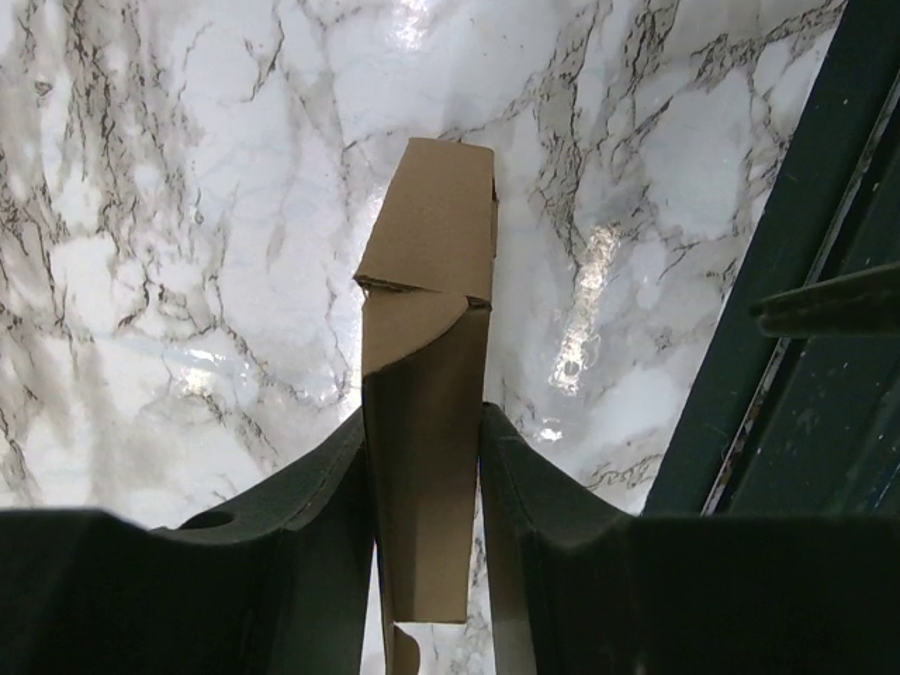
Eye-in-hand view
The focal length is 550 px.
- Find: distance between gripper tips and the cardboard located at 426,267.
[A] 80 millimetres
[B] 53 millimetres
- B
